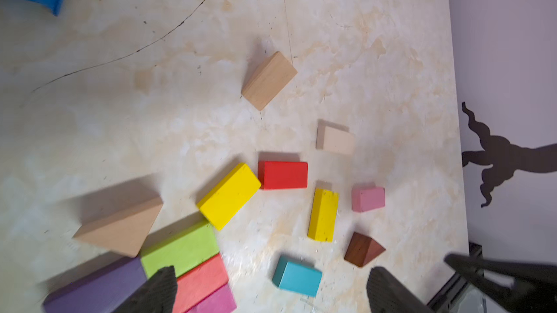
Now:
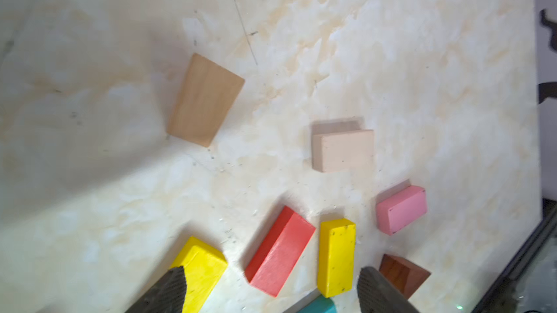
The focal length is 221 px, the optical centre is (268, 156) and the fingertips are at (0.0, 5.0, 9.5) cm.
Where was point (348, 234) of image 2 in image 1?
[334, 199]
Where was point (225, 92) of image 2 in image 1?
[284, 77]
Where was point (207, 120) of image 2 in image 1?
[266, 92]
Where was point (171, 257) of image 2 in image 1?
[225, 171]
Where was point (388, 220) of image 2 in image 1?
[359, 201]
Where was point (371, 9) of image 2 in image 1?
[359, 65]
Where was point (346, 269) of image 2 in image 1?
[330, 224]
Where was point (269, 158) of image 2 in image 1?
[291, 132]
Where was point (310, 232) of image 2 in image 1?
[309, 188]
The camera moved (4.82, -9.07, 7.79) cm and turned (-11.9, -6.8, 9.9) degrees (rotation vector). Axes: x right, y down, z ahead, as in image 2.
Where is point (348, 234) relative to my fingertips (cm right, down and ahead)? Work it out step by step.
In image 1: (334, 199)
Lens distortion: small
With the camera's turn undone = (334, 199) rotated by (11.9, 6.8, -9.9) degrees = (365, 139)
Shift in y = 139 - 234 = -95 px
Pixels from centre = 139 - 156 = -17 px
Depth = (focal length · move down - pixels from centre · move ahead) / shift = (221 · (-9.07) - (-17) · 7.79) / (-95) = (-2004.47 - (-132.43)) / (-95) = -1872.04 / (-95) = 19.7 cm
Right of the camera ≈ 7.2 cm
Down from the camera ≈ 6.6 cm
From the fingertips = (right, down, depth) - fingertips = (7.2, 6.6, 19.7) - (0.0, 5.0, 9.5) = (7.2, 1.6, 10.2) cm
Between the fingers? no
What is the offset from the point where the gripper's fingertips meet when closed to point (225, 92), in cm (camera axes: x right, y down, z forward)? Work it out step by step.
In image 1: (284, 77)
Lens distortion: small
With the camera's turn undone = (284, 77) rotated by (11.9, 6.8, -9.9) degrees = (294, 15)
Shift in y = 15 - 92 = -77 px
Pixels from centre = 15 - 156 = -141 px
Depth = (focal length · move down - pixels from centre · move ahead) / shift = (221 · (-9.07) - (-141) · 7.79) / (-77) = (-2004.47 - (-1098.39)) / (-77) = -906.08 / (-77) = 11.8 cm
Right of the camera ≈ -2.3 cm
Down from the camera ≈ -3.2 cm
From the fingertips = (right, down, depth) - fingertips = (-2.3, -3.2, 11.8) - (0.0, 5.0, 9.5) = (-2.3, -8.2, 2.3) cm
Between the fingers? no
